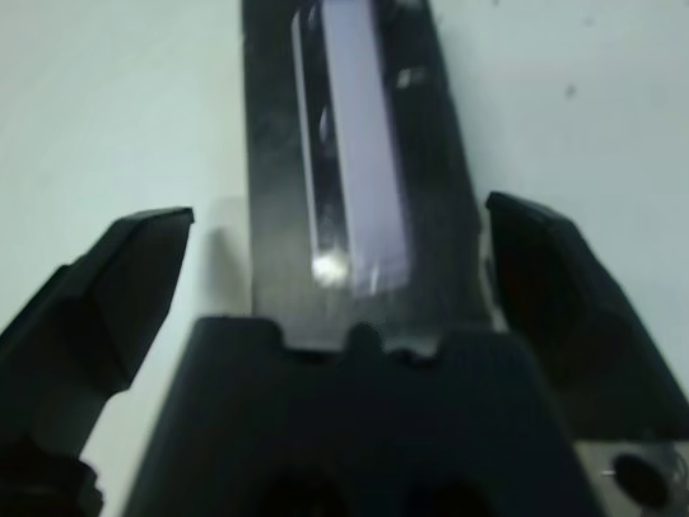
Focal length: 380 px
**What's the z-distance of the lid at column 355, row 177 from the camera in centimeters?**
The depth is 10.4 centimetres.

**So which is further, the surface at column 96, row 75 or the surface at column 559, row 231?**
The surface at column 96, row 75.

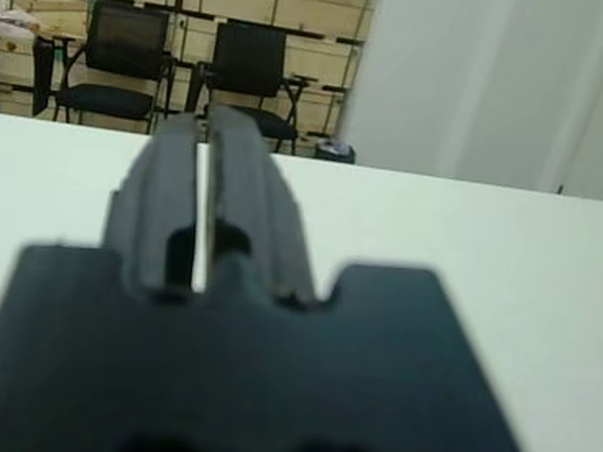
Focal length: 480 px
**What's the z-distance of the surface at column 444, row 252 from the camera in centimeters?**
The depth is 49.4 centimetres.

